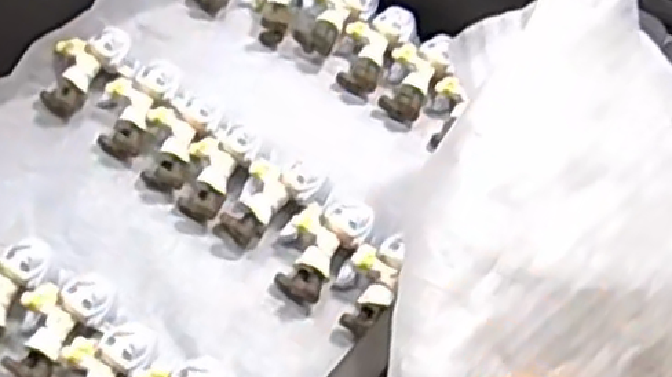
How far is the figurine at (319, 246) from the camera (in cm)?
47.3
